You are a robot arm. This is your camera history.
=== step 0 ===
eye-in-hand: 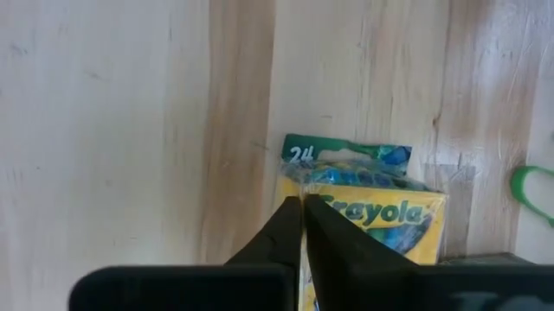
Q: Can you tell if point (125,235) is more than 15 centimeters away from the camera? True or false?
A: False.
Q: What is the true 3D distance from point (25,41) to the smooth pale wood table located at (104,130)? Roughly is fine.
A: 4 centimeters.
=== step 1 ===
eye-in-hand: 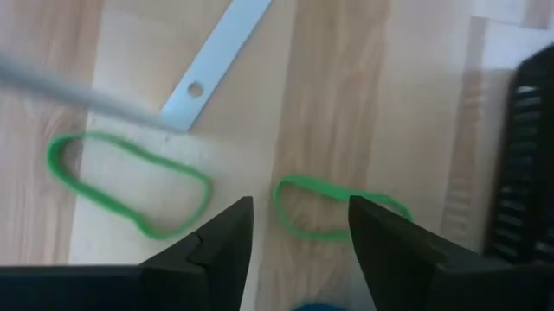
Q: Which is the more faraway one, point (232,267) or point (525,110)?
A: Point (525,110).
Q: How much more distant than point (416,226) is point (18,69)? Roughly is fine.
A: 5 centimeters.
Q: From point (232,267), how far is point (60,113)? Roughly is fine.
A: 11 centimeters.
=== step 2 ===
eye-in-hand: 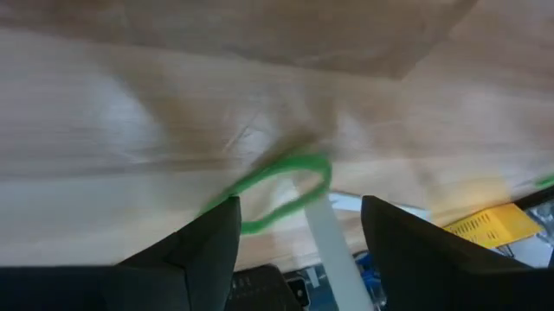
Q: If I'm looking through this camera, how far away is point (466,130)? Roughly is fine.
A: 13 centimeters.
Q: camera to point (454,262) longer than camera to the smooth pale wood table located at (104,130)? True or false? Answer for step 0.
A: True.
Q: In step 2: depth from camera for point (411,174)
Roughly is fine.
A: 16 centimeters.
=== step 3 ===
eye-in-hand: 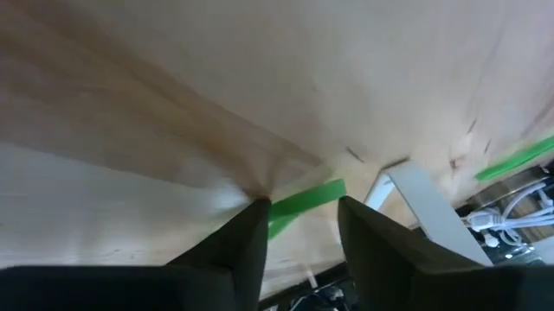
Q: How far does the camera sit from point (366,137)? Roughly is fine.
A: 10 centimeters.
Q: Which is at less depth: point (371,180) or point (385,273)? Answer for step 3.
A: Point (385,273).
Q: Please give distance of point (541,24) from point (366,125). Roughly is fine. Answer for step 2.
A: 5 centimeters.
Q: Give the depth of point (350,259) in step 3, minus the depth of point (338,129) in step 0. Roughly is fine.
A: -4 centimeters.
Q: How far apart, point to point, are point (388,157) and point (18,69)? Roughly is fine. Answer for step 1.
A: 18 centimeters.
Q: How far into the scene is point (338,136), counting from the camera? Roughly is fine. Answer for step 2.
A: 10 centimeters.
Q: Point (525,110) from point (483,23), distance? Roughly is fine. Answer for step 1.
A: 5 centimeters.
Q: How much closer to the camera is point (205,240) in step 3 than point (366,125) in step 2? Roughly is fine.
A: 3 centimeters.
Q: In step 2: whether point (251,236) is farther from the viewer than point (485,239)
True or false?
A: False.
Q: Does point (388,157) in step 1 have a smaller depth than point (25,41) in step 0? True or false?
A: False.
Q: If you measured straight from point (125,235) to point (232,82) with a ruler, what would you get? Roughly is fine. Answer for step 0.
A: 7 centimeters.
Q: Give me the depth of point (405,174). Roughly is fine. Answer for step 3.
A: 13 centimeters.
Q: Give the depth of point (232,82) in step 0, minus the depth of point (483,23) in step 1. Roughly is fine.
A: -3 centimeters.
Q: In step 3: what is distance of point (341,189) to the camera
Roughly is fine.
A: 12 centimeters.
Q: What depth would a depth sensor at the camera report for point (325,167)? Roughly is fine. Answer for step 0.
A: 12 centimeters.
